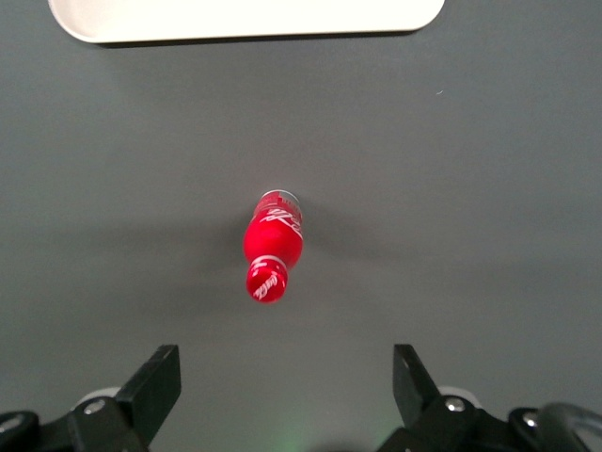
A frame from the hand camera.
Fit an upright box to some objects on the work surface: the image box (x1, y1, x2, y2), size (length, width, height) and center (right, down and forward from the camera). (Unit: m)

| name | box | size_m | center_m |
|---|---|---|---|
| red bottle | [244, 190, 303, 303] | [0.045, 0.045, 0.177] | [-0.023, 0.003, 0.339] |

